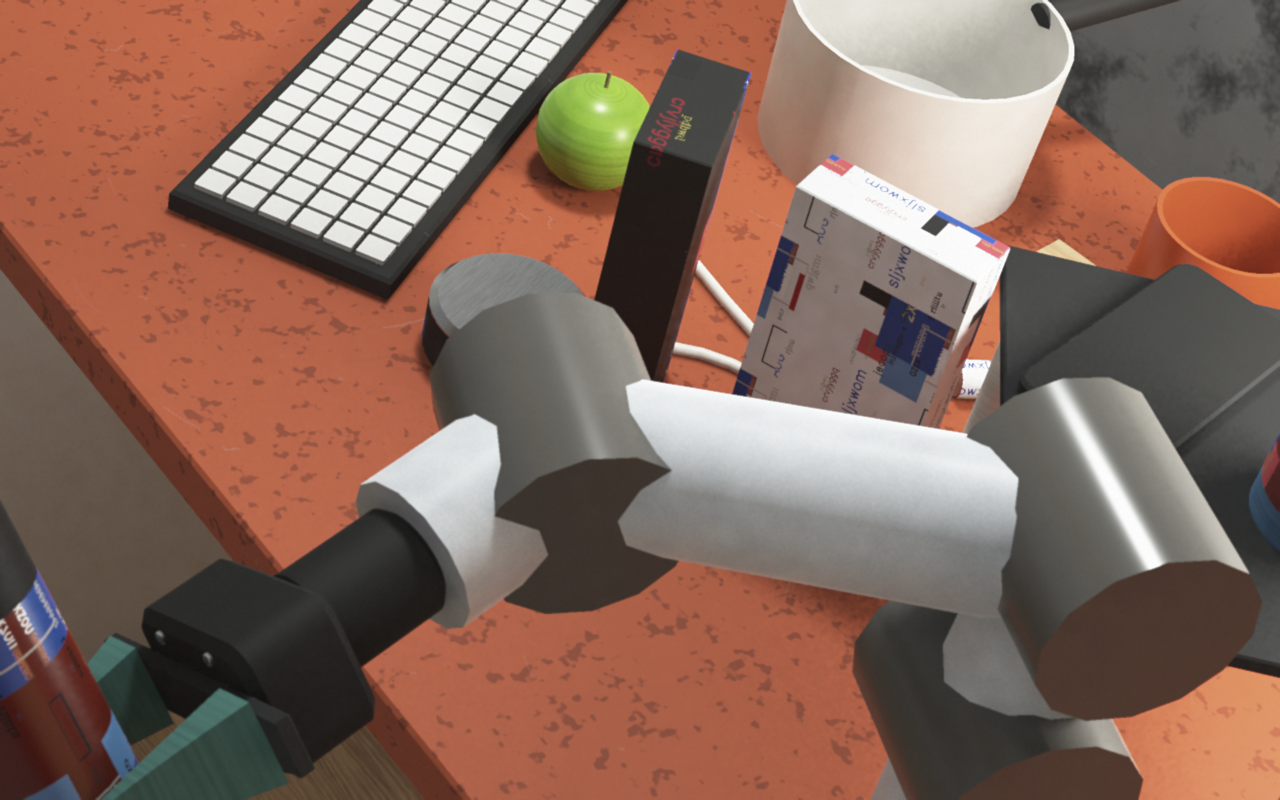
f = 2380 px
Input: distance camera the box at pixel (868, 302)
(in cm) Roughly is fine.
Output: 108
Input: Range to the phone at pixel (1174, 350)? (in cm) Roughly is fine.
Output: 106
Input: closest to cam between the pot at pixel (915, 126) and the spot at pixel (939, 380)?
Output: spot at pixel (939, 380)
Input: Which is the more faraway one, the spot at pixel (558, 584) or the spot at pixel (686, 356)?
Output: spot at pixel (686, 356)
